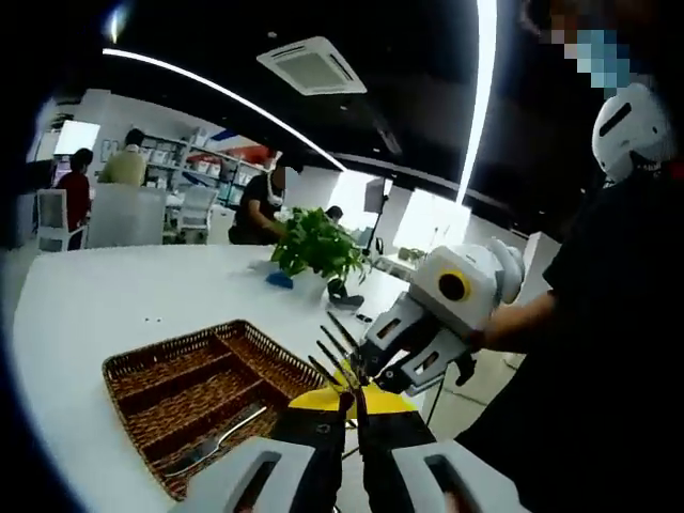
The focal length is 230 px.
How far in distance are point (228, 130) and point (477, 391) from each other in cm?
585.9

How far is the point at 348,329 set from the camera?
68.8 cm

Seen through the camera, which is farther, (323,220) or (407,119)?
(407,119)

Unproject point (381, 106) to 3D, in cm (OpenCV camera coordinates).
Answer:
(39.9, -247.2, 262.9)

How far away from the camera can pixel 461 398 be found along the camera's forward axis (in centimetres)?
171.2

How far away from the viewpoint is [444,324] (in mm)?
181

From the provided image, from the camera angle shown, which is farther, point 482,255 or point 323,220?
point 323,220

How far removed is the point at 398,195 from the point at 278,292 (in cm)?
454.4

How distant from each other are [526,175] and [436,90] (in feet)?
6.734

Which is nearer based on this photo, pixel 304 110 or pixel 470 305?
pixel 470 305

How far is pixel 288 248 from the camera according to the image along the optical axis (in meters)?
0.803

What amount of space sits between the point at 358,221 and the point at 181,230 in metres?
3.667

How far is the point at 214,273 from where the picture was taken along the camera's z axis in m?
0.655

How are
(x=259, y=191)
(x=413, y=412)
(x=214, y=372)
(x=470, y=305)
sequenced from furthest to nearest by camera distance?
(x=259, y=191) → (x=214, y=372) → (x=470, y=305) → (x=413, y=412)

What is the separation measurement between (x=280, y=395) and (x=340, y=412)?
30.8 cm

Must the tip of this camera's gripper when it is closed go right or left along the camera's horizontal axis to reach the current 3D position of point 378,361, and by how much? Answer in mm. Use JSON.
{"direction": "right", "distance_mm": 23}

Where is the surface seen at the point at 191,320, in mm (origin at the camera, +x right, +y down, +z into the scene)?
(-364, 101, 407)

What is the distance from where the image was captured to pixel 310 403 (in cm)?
8.1

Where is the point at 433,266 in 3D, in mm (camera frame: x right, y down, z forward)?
(63, -7, 171)

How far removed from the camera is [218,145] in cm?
340.1

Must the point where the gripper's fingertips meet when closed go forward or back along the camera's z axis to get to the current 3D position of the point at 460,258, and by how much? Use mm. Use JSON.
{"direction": "forward", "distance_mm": 35}

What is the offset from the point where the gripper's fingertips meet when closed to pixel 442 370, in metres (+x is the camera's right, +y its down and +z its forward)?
(0.074, 0.026, 0.037)

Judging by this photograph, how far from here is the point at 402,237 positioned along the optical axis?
182.97 inches

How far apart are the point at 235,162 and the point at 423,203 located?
3923mm

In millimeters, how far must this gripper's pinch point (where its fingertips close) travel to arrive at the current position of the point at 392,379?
58

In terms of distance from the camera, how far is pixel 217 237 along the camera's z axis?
220.6cm

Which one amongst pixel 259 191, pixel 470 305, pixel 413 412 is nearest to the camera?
pixel 413 412
